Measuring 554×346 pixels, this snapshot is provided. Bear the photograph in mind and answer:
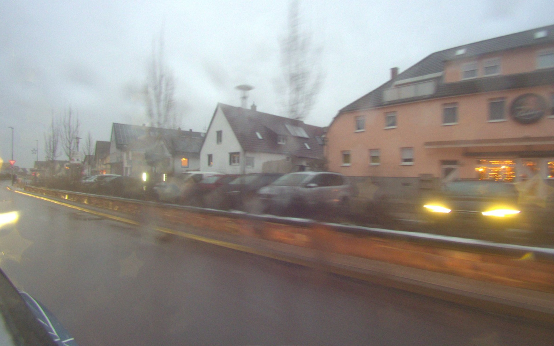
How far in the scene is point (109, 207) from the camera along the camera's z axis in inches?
495

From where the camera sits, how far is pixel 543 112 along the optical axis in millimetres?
15940

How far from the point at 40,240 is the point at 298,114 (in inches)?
294

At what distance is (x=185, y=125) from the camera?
794 inches

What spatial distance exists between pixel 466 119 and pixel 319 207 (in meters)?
16.6

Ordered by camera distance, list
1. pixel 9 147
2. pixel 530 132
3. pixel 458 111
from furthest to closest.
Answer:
pixel 9 147 > pixel 458 111 > pixel 530 132

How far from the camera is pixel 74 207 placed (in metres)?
15.2

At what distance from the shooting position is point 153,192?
1284 centimetres

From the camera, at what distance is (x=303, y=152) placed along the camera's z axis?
35685mm

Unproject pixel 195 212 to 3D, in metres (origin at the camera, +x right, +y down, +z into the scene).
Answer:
(-2.32, 1.17, 8.61)

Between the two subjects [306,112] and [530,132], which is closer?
[306,112]

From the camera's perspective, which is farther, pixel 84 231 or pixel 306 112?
pixel 84 231

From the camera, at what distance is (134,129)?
66060 mm

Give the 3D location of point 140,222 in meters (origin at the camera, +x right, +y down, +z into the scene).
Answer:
(-4.63, 1.72, 10.06)

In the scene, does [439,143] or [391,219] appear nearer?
[391,219]

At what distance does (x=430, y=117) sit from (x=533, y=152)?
5.73 meters

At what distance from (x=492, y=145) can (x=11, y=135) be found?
5707cm

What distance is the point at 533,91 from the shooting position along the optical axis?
16.3 metres

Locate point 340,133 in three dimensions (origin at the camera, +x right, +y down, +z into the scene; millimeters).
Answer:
(5572, -3126, 23685)

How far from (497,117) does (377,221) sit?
17.2m

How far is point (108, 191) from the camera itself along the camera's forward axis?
15.8 m

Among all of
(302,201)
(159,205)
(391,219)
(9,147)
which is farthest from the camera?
(9,147)

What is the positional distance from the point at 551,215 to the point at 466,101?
16668 mm
